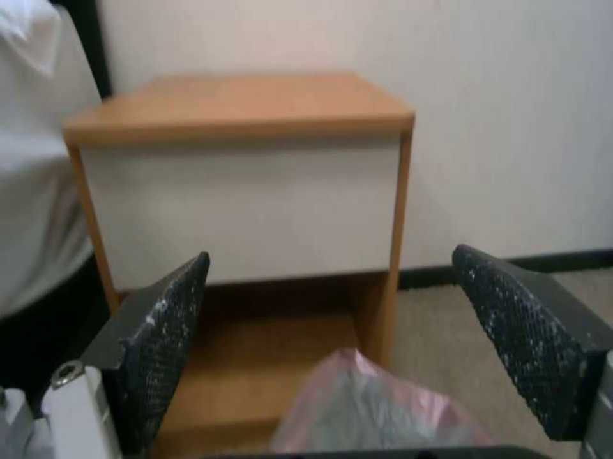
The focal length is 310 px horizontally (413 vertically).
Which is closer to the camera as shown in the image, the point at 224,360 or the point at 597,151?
the point at 224,360

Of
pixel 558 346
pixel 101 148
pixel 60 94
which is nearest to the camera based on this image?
pixel 558 346

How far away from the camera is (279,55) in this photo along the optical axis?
0.631 metres

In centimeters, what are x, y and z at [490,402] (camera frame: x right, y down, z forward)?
(35.9, 24.9, 60.1)

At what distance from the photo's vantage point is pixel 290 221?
1.309 ft

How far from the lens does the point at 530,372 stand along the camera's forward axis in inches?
3.43

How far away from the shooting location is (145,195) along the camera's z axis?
0.368 m

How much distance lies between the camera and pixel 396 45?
65.3cm

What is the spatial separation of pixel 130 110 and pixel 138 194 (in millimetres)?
88

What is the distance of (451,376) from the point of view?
0.645 metres

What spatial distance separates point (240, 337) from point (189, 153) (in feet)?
1.168

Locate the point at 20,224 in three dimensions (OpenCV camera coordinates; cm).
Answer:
(-32.3, -0.8, 34.5)

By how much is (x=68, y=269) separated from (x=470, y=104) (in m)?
0.810

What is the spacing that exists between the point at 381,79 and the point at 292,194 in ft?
1.327

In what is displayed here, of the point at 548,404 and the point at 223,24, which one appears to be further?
the point at 223,24

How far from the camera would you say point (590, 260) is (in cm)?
89.1

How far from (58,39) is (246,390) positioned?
0.488m

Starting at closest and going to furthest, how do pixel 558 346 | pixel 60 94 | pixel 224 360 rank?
1. pixel 558 346
2. pixel 60 94
3. pixel 224 360

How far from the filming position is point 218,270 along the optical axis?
41.3 centimetres

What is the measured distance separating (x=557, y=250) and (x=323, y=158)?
3.019 ft

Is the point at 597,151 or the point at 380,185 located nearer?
the point at 380,185

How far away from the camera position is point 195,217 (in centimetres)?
38.4

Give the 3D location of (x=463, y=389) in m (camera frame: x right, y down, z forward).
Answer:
(0.317, 0.237, 0.621)
